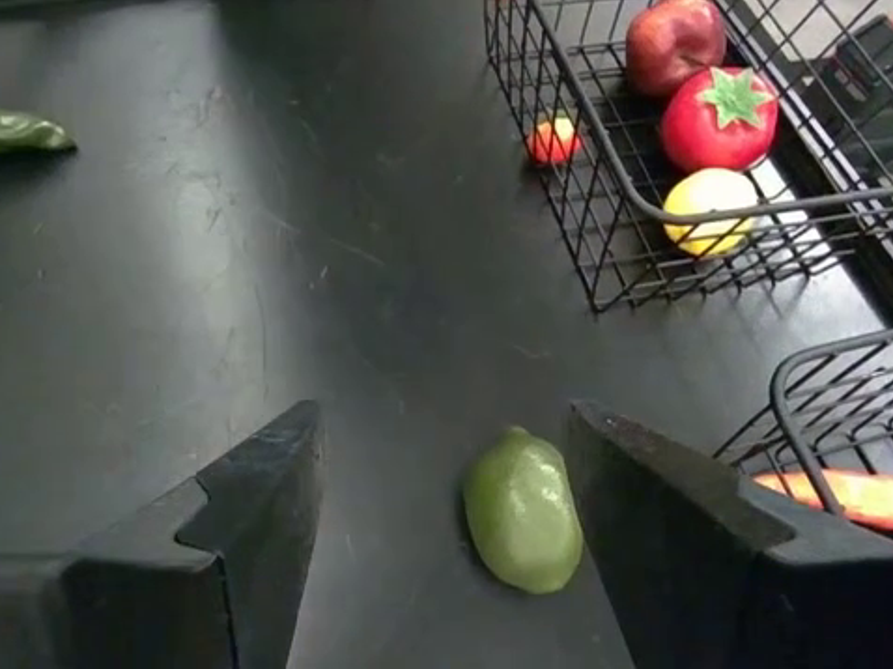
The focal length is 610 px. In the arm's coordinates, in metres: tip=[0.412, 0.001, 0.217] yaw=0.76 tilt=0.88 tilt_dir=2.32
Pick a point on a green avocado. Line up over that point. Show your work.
Green avocado: pixel (524, 507)
Where the gripper would land: (414, 585)
Gap right in the picture: about 0.049 m
Gap up in the picture: about 0.028 m
Picture right, in the arm's axes = (cos(yaw), sin(yaw)) = (cos(0.76), sin(0.76)) = (0.725, 0.689)
Picture up, in the arm's axes = (-sin(yaw), cos(yaw)) = (-0.689, 0.725)
Move = gap right * picture right + gap up * picture up = 0.049 * (0.725, 0.689) + 0.028 * (-0.689, 0.725) = (0.016, 0.054) m
New position = tip + move = (0.412, 0.001) + (0.016, 0.054) = (0.428, 0.055) m
Length of the move = sqrt(0.016^2 + 0.054^2) = 0.056 m
Lined up before moving (within 0.02 m)? 0.056 >= 0.02, so no
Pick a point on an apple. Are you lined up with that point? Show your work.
Apple: pixel (677, 38)
Where the gripper would land: (414, 585)
Gap right in the picture: about 0.178 m
Gap up in the picture: about 0.338 m
Picture right, in the arm's axes = (cos(yaw), sin(yaw)) = (cos(0.76), sin(0.76)) = (0.725, 0.689)
Picture up, in the arm's axes = (-sin(yaw), cos(yaw)) = (-0.689, 0.725)
Move = gap right * picture right + gap up * picture up = 0.178 * (0.725, 0.689) + 0.338 * (-0.689, 0.725) = (-0.104, 0.368) m
New position = tip + move = (0.412, 0.001) + (-0.104, 0.368) = (0.308, 0.369) m
Length of the move = sqrt((-0.104)^2 + 0.368^2) = 0.382 m
Lined up (within 0.02 m)? 0.382 >= 0.02, so no
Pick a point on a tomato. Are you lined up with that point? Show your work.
Tomato: pixel (720, 118)
Where the gripper would land: (414, 585)
Gap right in the picture: about 0.190 m
Gap up in the picture: about 0.264 m
Picture right, in the arm's axes = (cos(yaw), sin(yaw)) = (cos(0.76), sin(0.76)) = (0.725, 0.689)
Picture up, in the arm's axes = (-sin(yaw), cos(yaw)) = (-0.689, 0.725)
Move = gap right * picture right + gap up * picture up = 0.190 * (0.725, 0.689) + 0.264 * (-0.689, 0.725) = (-0.044, 0.322) m
New position = tip + move = (0.412, 0.001) + (-0.044, 0.322) = (0.368, 0.323) m
Length of the move = sqrt((-0.044)^2 + 0.322^2) = 0.325 m
Lined up (within 0.02 m)? 0.325 >= 0.02, so no
